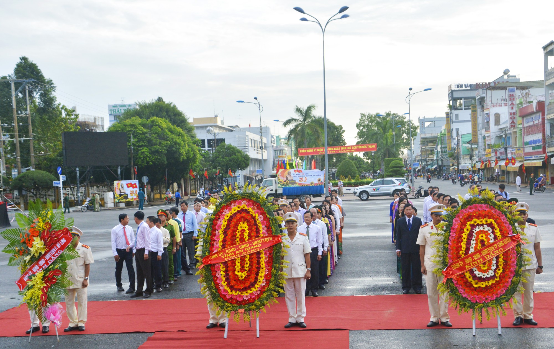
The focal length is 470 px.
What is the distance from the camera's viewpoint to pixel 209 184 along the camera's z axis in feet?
216

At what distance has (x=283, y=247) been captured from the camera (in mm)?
6801

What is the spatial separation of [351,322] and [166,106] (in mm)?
55909

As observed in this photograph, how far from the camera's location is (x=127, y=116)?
201ft

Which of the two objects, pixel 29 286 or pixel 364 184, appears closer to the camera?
pixel 29 286

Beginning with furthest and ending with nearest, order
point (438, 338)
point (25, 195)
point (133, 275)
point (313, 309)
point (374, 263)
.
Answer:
point (25, 195), point (374, 263), point (133, 275), point (313, 309), point (438, 338)

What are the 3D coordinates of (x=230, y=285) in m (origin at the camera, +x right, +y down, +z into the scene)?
(-0.65, 1.55, 6.55)

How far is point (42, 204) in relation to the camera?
7.17 metres

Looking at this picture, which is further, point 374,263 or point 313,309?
point 374,263

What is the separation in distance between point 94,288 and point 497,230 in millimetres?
8196

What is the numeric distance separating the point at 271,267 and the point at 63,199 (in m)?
40.0

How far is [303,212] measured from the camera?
11711 millimetres

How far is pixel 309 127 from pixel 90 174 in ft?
82.8

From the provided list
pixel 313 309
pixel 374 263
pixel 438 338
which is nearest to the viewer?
pixel 438 338

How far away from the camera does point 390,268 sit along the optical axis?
433 inches

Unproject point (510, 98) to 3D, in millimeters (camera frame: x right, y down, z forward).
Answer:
(26136, -8511, 52188)

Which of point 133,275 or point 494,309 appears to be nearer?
point 494,309

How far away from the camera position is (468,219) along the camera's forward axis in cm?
649

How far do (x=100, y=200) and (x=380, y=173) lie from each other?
47647 millimetres

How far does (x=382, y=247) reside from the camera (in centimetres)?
1405

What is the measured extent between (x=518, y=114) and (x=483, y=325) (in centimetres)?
5192

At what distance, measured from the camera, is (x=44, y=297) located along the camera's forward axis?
22.3 ft

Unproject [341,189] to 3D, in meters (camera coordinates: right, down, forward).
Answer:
(5.70, 1.30, 41.31)
